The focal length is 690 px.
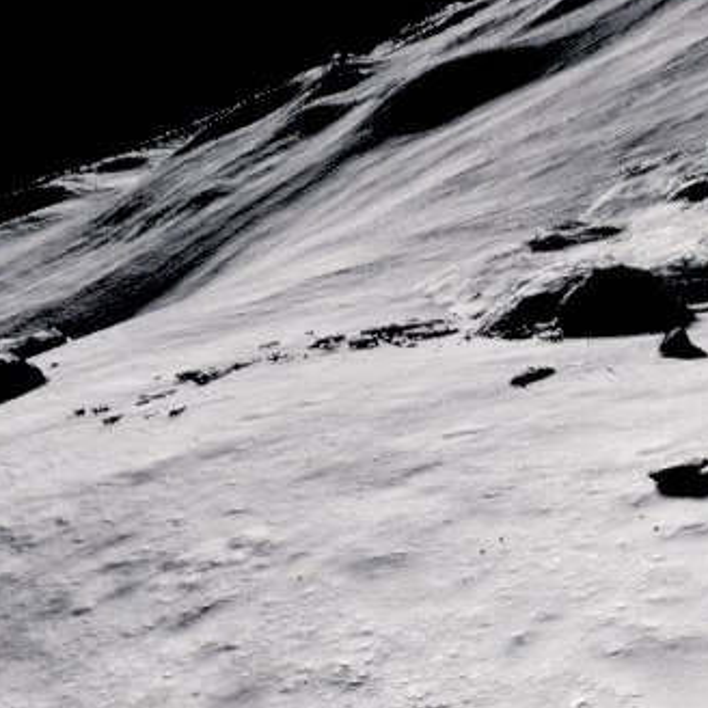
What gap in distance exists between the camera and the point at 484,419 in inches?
527

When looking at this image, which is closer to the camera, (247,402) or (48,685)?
(48,685)

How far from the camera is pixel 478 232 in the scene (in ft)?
173

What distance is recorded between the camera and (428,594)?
8.21m

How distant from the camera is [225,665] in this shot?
8101 millimetres

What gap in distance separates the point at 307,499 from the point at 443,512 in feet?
9.84

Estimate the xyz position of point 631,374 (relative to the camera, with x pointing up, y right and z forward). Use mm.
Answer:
(-443, 5257, 13908)

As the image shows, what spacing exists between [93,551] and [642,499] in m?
9.50

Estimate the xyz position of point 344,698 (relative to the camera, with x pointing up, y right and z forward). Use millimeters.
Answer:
(-3542, -124, 6951)

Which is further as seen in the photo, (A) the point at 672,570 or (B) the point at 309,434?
(B) the point at 309,434

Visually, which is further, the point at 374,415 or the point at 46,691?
the point at 374,415

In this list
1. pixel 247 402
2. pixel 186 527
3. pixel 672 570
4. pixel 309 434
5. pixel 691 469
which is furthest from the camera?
pixel 247 402

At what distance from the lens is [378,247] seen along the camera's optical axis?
59.3 meters

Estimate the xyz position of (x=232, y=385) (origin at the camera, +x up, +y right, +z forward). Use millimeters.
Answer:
(-1217, -4601, 25166)

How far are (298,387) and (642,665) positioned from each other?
16.3 metres

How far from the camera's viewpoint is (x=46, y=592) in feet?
37.8

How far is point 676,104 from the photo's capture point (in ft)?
221

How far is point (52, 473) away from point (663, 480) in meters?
15.6

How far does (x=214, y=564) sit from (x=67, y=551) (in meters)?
4.13

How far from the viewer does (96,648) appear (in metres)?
9.44

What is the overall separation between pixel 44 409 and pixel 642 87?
243ft

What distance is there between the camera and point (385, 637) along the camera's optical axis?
767 centimetres

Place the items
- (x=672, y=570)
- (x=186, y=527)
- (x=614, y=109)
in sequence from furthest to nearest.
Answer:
1. (x=614, y=109)
2. (x=186, y=527)
3. (x=672, y=570)
